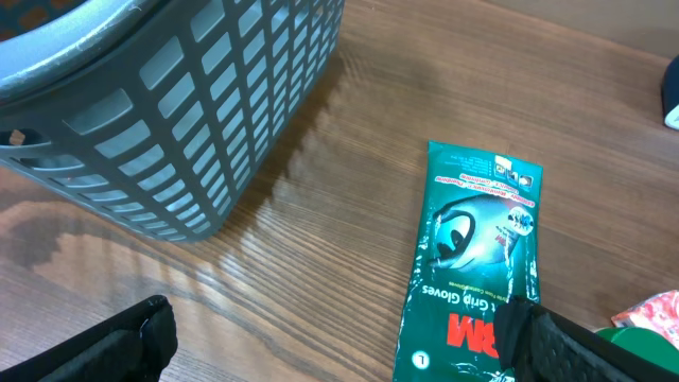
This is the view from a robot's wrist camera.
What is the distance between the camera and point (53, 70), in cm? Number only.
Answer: 10.0
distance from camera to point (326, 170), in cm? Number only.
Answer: 41.4
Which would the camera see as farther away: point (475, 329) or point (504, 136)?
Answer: point (504, 136)
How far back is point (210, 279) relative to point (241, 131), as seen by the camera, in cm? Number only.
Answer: 7.1
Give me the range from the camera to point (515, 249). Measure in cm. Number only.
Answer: 36.4
